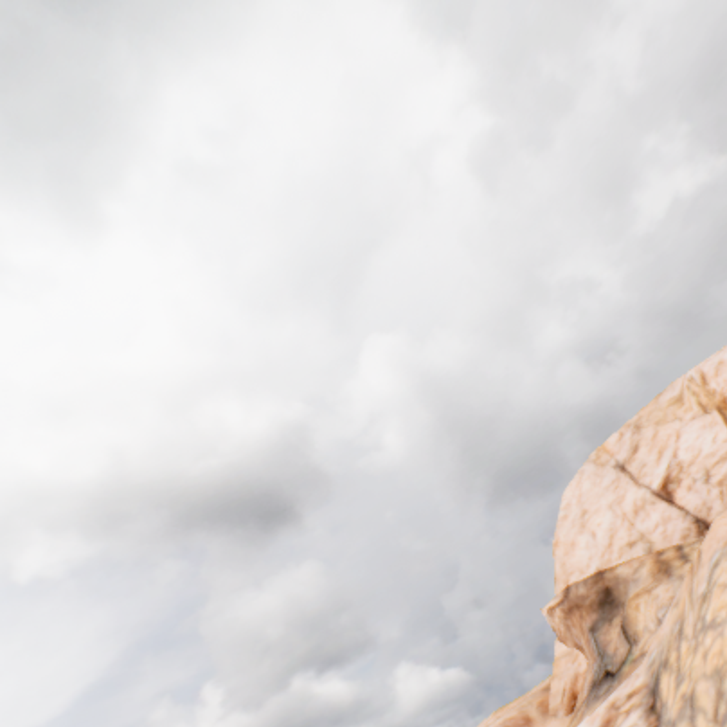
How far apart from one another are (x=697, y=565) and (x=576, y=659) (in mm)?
23323

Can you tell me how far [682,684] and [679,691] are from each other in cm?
24

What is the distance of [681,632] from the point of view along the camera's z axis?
1423 centimetres

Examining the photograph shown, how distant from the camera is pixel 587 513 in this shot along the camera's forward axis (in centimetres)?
3899

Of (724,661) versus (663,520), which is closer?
(724,661)

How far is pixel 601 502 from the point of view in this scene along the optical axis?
3829 centimetres

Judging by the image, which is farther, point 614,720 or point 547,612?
point 547,612

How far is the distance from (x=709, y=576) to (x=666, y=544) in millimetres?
21621

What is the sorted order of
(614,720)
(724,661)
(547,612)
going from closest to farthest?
(724,661), (614,720), (547,612)

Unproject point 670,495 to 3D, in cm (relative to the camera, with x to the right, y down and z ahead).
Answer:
(1895, 821, 3342)

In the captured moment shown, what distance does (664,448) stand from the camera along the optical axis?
35700mm

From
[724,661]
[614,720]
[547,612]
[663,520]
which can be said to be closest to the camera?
[724,661]

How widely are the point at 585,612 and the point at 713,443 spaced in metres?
12.5

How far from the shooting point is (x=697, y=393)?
1308 inches

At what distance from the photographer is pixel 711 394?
103 feet

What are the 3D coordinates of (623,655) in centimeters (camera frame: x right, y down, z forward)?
(1353, 1519, 2789)

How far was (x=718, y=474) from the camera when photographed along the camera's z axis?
100 ft

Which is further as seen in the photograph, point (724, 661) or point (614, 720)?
point (614, 720)

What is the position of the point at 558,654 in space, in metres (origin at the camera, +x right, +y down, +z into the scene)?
(12.90, 19.10, 35.63)

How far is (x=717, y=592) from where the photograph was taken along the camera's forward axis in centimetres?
1298

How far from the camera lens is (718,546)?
13863mm

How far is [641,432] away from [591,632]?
1436 centimetres

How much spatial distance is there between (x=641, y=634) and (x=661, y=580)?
286 cm
